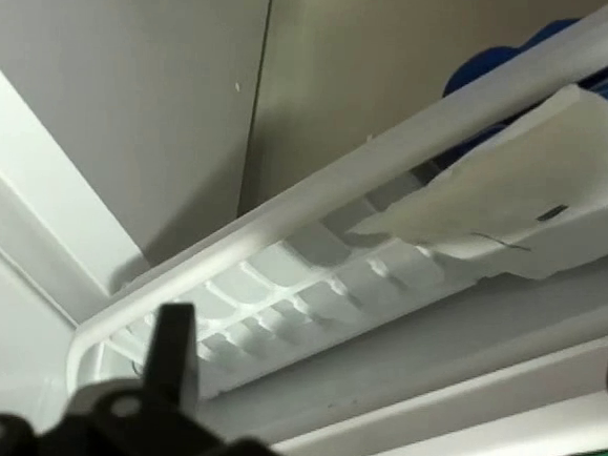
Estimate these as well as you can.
> Is it more than 30cm from the camera to the spot at pixel 372,275? Answer yes or no.
Yes
> Find the distance between the white packet seen at 564,180 and the spot at pixel 235,358.
31.3cm
> Tell me the distance from the viewpoint to the white packet seen at 564,180.
36.3cm
> What depth does the camera see the spot at pixel 452,327 at?
51.7cm
> How far away does the spot at pixel 235,358 sit from the point where this was shot?
59.3cm
> Checking: how far is the spot at pixel 298,9 from my camera right now?
132.4cm
